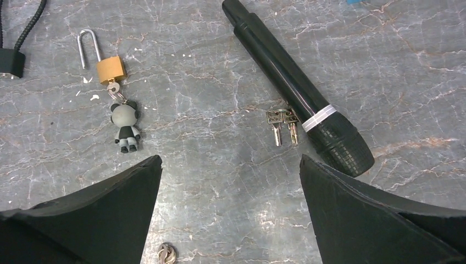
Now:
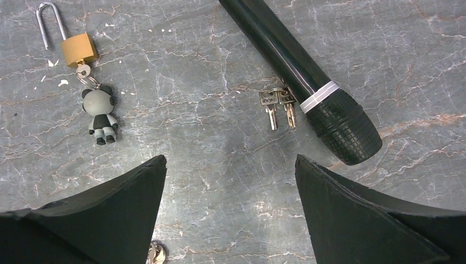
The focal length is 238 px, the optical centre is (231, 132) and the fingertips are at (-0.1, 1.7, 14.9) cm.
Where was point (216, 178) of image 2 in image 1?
[225, 187]
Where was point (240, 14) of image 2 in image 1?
[251, 44]
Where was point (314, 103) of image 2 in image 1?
[314, 123]
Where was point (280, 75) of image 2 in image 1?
[285, 97]
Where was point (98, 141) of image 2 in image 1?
[122, 149]
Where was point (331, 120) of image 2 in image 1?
[328, 138]
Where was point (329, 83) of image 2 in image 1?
[328, 106]
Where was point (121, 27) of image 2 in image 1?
[148, 51]
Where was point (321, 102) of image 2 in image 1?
[320, 123]
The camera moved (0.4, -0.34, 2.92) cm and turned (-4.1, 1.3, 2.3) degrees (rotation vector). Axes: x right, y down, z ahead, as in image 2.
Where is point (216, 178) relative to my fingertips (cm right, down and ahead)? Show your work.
Match in image 1: (225, 187)
Lens distortion: small
Without the rotation = (225, 187) rotated by (4.1, -1.3, -2.3) degrees = (222, 170)
Parallax in y = 170 - 178 = -8 px, too small to triangulate
Depth by eye ≈ 23.7 cm
Right of the camera = (x - centre x) × depth / focal length = (216 - 231) × 23.7 / 238 = -1.5 cm
Down from the camera = (y - centre y) × depth / focal length = (178 - 132) × 23.7 / 238 = 4.6 cm
Offset = (right, down, depth) - fingertips = (-1.5, 4.6, 23.7) - (-0.1, 1.7, 14.9) = (-1.4, 2.9, 8.8) cm
Would closing now pinch that exact spot? no
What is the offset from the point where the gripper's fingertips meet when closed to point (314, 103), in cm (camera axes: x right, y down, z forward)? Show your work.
Match in image 1: (314, 123)
Lens distortion: small
Without the rotation = (314, 123) rotated by (4.1, -1.3, -2.3) degrees = (308, 103)
Parallax in x = 308 - 314 = -6 px, too small to triangulate
Depth by eye ≈ 20.2 cm
Right of the camera = (x - centre x) × depth / focal length = (314 - 231) × 20.2 / 238 = 7.0 cm
Down from the camera = (y - centre y) × depth / focal length = (103 - 132) × 20.2 / 238 = -2.5 cm
Offset = (right, down, depth) - fingertips = (7.0, -2.5, 20.2) - (-0.1, 1.7, 14.9) = (7.1, -4.2, 5.3) cm
Would closing now pinch that exact spot? no
